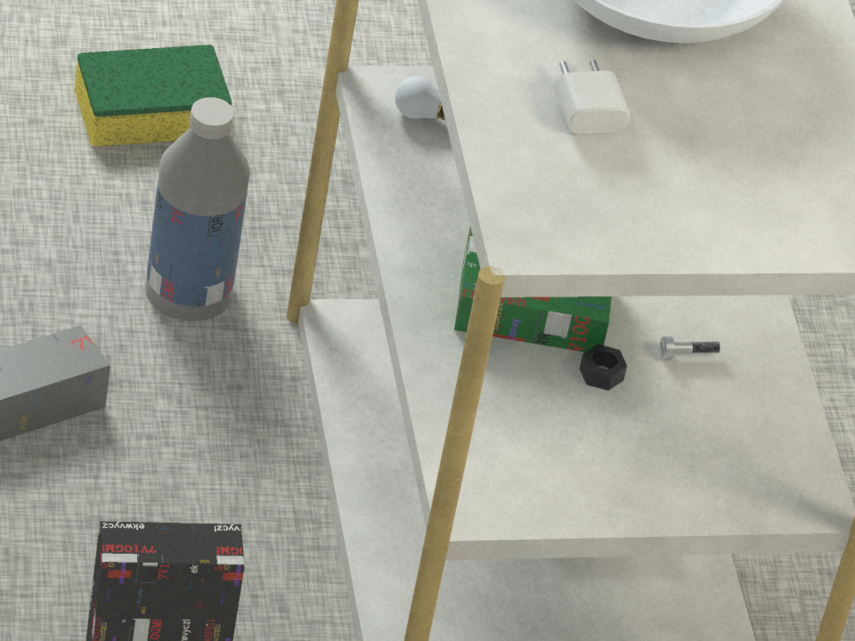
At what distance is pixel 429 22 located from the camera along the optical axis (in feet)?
7.818

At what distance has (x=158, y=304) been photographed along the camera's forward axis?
2.835 metres

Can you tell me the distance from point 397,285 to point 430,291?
2.2 cm

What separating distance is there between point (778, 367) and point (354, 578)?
1.105ft

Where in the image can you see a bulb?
(419, 99)

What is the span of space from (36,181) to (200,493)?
33.5cm

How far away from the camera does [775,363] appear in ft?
8.307

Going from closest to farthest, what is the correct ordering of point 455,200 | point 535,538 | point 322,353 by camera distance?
point 535,538 < point 455,200 < point 322,353

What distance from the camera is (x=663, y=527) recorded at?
2412mm

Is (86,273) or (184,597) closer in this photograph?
(184,597)

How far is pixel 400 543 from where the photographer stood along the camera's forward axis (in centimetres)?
268.1

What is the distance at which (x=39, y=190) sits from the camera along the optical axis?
114.67 inches

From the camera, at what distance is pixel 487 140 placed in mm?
2306

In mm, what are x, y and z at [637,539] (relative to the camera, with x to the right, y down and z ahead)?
(130, 135, 2404)

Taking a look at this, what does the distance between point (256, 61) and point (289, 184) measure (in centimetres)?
14.3

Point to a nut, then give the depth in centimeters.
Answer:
[604,360], 250.4 centimeters

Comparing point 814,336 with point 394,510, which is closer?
point 394,510

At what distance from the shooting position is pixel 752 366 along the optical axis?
99.50 inches

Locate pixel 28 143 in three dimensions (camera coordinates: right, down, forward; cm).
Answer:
(-30.2, -13.4, 294.8)
